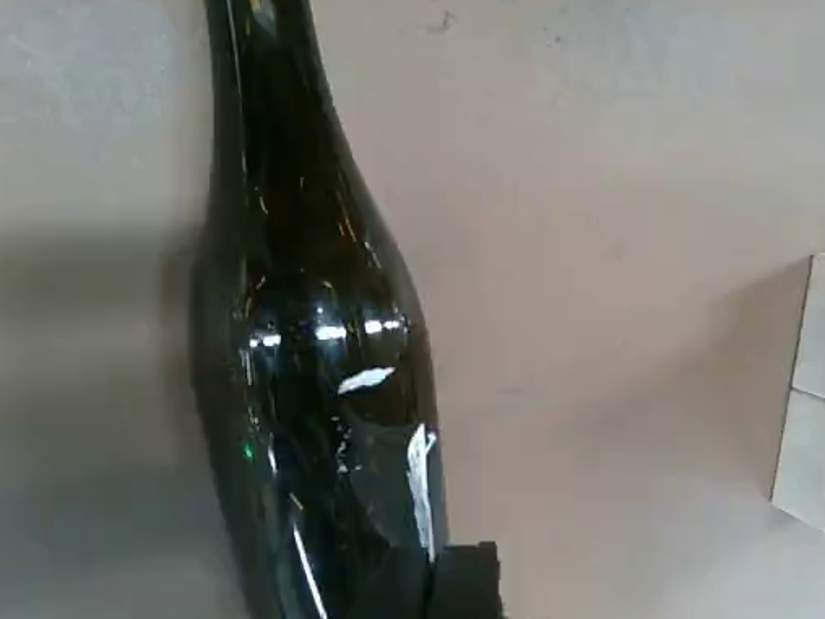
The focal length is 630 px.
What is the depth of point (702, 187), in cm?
36.0
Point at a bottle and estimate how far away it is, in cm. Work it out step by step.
Location: (312, 371)
Edge pixels: (190, 326), (408, 278)
Span in pixels = sqrt((408 - 190)^2 + (326 - 278)^2) = 223 px
Real span: about 7.3 cm
Depth = focal length * real span / span in pixels = 630 * 7.3 / 223 = 20.6 cm
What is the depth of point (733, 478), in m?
0.460
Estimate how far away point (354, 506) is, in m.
0.209
